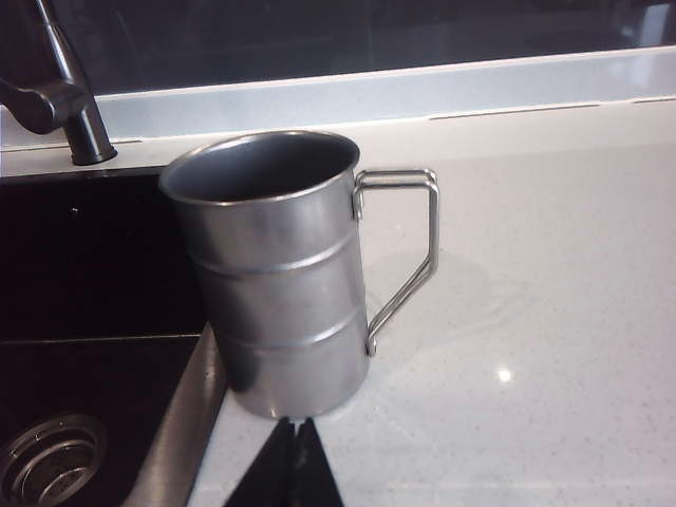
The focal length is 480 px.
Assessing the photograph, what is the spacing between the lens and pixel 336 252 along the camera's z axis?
0.584 feet

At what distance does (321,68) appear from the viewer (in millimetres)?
563

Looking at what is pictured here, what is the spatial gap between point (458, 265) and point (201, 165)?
16.9 cm

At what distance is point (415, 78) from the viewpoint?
1.780ft

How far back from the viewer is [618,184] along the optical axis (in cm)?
37.6

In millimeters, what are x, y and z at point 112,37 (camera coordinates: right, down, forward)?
(-267, -247, 556)

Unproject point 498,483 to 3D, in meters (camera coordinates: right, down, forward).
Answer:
(0.056, 0.084, 0.176)

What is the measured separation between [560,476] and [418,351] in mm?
82

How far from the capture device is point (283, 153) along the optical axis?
0.214 metres

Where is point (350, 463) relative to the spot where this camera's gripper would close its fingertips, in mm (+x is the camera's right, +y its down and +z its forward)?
(11, 45, 93)

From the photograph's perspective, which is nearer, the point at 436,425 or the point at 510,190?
the point at 436,425

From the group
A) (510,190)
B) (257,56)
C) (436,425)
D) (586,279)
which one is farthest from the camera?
(257,56)

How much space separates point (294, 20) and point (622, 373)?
1.589 ft

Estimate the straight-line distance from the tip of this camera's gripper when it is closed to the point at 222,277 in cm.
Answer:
8.8

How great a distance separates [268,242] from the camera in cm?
16.3

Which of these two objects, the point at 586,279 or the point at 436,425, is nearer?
the point at 436,425

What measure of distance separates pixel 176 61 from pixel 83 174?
17.8 centimetres

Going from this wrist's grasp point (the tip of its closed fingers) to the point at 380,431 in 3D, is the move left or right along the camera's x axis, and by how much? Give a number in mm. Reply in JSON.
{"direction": "right", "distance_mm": 24}

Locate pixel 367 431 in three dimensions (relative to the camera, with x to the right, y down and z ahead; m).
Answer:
(0.010, 0.075, 0.200)

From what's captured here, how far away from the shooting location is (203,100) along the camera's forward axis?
0.569m

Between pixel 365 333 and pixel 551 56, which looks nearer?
pixel 365 333

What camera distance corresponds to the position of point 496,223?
1.119ft

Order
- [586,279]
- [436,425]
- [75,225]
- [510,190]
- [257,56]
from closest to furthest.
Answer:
1. [436,425]
2. [586,279]
3. [510,190]
4. [75,225]
5. [257,56]

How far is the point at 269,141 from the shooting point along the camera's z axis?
0.694 ft

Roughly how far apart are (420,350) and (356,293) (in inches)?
2.36

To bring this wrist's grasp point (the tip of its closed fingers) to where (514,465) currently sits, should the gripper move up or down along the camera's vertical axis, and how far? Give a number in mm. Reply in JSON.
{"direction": "down", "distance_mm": 43}

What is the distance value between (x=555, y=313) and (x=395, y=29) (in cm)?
40.3
